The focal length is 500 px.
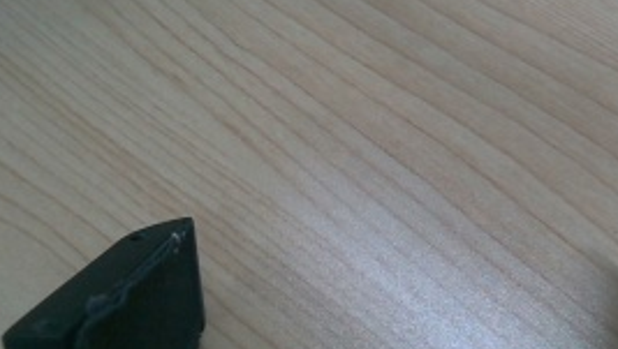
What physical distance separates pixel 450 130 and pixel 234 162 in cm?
5.1

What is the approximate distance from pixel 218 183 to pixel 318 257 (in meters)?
0.030

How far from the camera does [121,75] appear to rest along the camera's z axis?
14.0cm

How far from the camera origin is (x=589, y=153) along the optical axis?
0.363 feet

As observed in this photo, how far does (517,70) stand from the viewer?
12.6 centimetres

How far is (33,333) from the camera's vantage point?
0.184 ft

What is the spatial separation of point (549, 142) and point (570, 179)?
0.42 inches

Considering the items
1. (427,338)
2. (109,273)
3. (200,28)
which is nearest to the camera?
(109,273)

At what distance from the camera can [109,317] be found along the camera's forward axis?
6.2 centimetres

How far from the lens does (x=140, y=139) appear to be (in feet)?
0.421

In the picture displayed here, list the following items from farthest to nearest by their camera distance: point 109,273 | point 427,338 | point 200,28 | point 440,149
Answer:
point 200,28 → point 440,149 → point 427,338 → point 109,273

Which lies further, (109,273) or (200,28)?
(200,28)

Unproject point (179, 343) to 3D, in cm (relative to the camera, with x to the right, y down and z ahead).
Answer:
(-2.0, 2.6, 8.0)

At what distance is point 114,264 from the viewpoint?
0.071m

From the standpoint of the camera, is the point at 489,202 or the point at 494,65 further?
the point at 494,65

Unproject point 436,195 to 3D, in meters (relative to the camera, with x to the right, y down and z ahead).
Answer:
(0.029, 0.005, 0.110)

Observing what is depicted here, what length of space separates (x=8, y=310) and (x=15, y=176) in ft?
0.109

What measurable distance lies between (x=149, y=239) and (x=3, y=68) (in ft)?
0.311

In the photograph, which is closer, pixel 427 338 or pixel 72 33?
pixel 427 338

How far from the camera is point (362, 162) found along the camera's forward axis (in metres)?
0.117

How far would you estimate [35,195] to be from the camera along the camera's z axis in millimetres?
123

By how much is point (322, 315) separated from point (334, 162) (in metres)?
0.036

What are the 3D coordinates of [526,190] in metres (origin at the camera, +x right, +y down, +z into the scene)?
(0.049, 0.003, 0.108)
